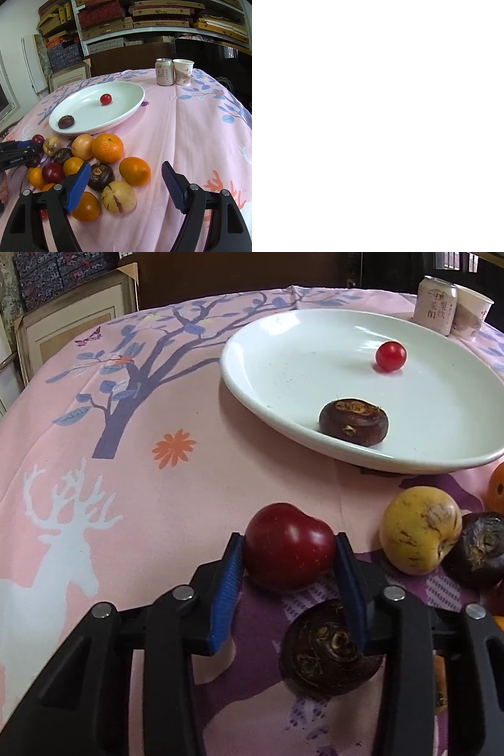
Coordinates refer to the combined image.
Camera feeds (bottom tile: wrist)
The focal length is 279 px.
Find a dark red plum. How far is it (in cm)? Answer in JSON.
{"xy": [289, 553], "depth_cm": 10.1}
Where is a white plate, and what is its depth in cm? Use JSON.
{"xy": [274, 355], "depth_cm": 24.5}
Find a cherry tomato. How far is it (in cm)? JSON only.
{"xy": [390, 355], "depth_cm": 22.6}
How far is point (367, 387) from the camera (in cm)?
22.2
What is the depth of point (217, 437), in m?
0.185
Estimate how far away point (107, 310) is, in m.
0.760
